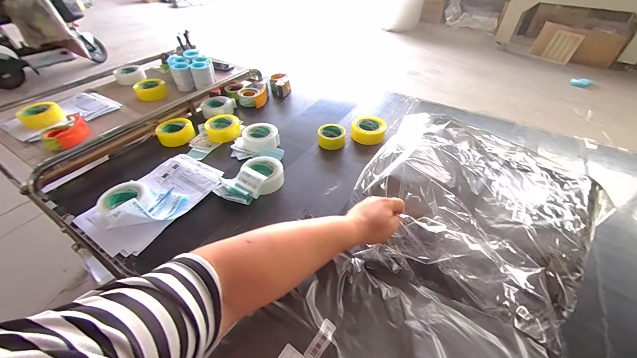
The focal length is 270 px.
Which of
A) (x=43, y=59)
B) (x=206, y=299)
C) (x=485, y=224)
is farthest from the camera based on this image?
(x=43, y=59)

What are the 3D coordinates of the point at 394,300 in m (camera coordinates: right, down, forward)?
(0.118, 0.189, 0.426)

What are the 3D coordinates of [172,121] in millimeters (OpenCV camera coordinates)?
(-451, -179, 850)

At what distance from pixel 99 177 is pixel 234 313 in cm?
62.5

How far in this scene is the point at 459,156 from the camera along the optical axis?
0.540 metres

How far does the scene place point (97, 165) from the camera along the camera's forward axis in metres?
0.713

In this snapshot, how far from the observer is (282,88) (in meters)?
1.063

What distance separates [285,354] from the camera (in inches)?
14.59

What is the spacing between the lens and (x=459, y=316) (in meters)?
0.401

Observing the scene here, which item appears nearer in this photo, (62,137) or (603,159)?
(62,137)

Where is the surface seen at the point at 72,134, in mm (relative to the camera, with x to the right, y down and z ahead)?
(-579, -105, 645)

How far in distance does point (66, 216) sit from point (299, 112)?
75.5 centimetres

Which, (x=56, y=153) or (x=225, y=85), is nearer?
(x=56, y=153)

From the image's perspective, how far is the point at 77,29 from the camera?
862mm

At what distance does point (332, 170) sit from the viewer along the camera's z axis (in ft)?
2.790

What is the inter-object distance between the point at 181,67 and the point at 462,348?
1.050 meters

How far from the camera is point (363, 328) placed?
15.57 inches

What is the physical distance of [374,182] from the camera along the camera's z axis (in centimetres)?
64.1

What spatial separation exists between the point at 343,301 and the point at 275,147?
572 millimetres

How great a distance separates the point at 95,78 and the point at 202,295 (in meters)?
0.796

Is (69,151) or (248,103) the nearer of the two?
(69,151)

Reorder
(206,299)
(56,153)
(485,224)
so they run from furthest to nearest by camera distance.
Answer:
(56,153), (485,224), (206,299)

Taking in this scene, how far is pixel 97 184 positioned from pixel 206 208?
0.968ft
